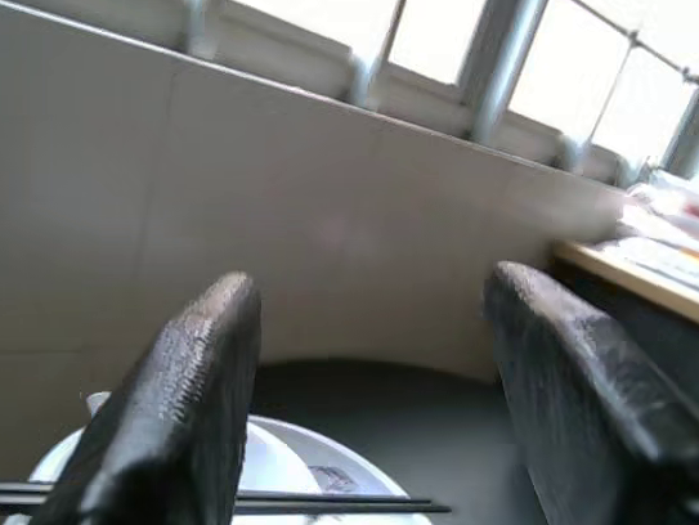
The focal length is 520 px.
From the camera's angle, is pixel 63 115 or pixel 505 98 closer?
pixel 63 115

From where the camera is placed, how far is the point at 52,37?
0.318 m

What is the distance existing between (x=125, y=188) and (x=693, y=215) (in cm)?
73.7

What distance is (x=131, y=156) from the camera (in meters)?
0.376

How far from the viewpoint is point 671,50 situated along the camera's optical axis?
0.867 m

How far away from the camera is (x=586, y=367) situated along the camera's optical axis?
2.64 inches

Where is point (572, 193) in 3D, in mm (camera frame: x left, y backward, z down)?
(-305, -728, -95)

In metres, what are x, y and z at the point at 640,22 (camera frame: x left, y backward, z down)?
(-0.417, -0.759, -0.345)

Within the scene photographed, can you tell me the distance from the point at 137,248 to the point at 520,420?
37.7 centimetres

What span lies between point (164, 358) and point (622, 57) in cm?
87.8

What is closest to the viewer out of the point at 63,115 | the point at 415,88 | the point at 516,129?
the point at 63,115

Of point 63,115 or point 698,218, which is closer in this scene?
point 63,115

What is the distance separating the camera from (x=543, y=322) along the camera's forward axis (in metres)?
0.078

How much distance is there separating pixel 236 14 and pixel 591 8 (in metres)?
0.511

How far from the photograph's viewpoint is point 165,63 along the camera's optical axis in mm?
363

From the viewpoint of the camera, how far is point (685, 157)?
3.414 ft

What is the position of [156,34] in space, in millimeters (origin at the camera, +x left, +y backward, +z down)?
(163, -429, -193)

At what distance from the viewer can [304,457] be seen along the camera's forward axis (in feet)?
1.139

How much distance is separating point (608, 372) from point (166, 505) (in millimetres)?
55

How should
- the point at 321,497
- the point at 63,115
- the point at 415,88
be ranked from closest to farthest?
the point at 321,497, the point at 63,115, the point at 415,88

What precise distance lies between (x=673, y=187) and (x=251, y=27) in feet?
2.111

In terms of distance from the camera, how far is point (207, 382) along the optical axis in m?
0.066

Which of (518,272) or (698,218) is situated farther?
(698,218)
